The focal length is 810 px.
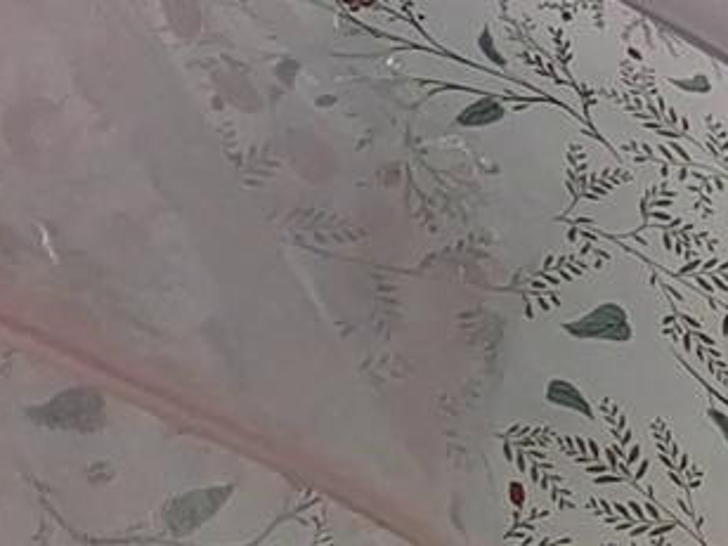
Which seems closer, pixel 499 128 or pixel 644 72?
pixel 499 128

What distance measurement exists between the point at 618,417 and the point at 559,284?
0.212 ft

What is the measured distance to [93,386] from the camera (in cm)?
30.3

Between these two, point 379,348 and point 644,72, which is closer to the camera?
point 379,348

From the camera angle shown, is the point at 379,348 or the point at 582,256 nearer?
the point at 379,348

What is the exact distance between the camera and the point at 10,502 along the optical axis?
0.279 metres

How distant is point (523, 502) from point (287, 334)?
0.377 feet

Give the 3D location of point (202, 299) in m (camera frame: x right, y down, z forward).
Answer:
(-0.066, 0.011, 0.323)

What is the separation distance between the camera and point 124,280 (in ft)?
1.051

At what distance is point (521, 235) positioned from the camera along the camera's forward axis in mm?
358

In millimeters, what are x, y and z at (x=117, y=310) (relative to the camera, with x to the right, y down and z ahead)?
(-99, 16, 314)

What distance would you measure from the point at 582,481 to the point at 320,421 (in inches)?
4.27

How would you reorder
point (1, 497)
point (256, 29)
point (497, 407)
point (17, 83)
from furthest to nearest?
point (256, 29) > point (17, 83) > point (497, 407) > point (1, 497)

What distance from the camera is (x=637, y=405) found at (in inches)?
12.98

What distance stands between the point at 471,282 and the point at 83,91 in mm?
198

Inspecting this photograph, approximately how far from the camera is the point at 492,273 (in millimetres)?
347

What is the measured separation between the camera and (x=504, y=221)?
14.18 inches

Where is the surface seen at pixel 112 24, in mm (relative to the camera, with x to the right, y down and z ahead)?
(-127, -119, 373)

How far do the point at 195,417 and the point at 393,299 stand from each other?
0.313 ft

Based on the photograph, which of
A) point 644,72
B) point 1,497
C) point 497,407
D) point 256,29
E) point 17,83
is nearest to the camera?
point 1,497

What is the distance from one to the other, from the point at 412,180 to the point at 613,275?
102mm

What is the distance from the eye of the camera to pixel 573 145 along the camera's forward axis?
1.260ft

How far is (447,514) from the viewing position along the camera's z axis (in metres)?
0.300
